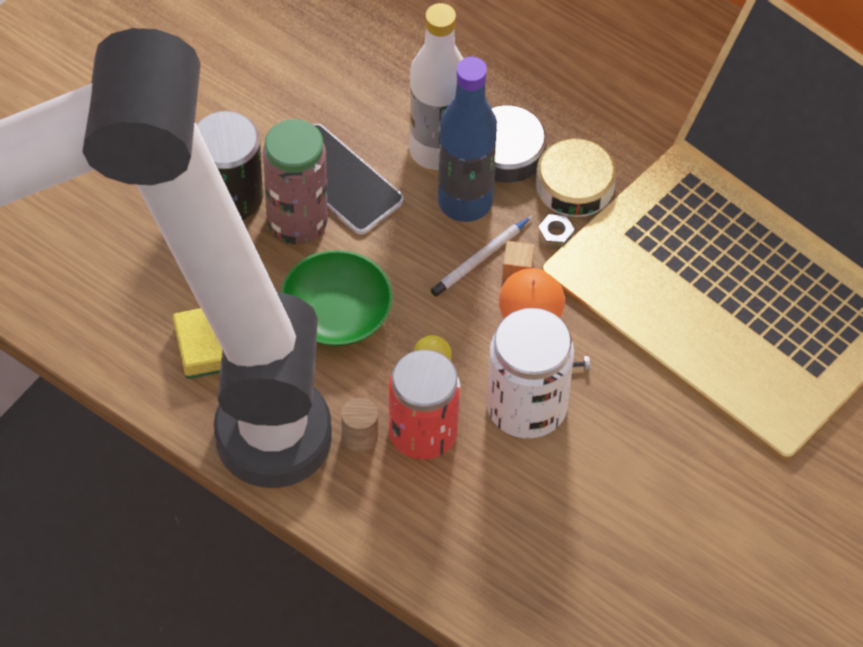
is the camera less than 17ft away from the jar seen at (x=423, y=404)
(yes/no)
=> yes
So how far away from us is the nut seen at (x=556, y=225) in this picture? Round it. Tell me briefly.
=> It's roughly 9ft from the lens.
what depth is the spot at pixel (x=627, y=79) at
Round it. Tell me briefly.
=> About 10ft.
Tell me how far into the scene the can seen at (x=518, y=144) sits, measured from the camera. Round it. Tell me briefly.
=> 9ft, roughly.
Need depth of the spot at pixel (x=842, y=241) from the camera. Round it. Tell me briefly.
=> About 9ft from the camera.
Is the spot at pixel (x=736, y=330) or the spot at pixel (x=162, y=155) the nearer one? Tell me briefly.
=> The spot at pixel (x=162, y=155) is nearer the lens.
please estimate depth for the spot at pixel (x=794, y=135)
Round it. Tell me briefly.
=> It's 9ft away.
